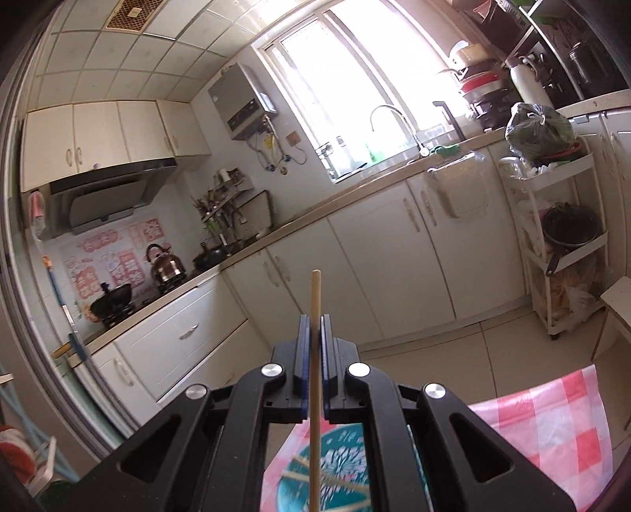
Q1. the point at (223, 141) or the point at (220, 355) nearer to camera
A1. the point at (220, 355)

Q2. Which object, the point at (295, 243) or the point at (250, 193), has more distance to the camera?
A2. the point at (250, 193)

Q3. How far does the point at (347, 418) lie from the point of view of this shot? A rough figure will do.
A3. 7 cm

Q4. Give me the range from the camera to the point at (508, 251). A rough figure will do.
A4. 74 cm

Q5. Tell me how far into the scene the point at (262, 108) sits, measured from the camera. A rough figure will do.
A5. 128 cm

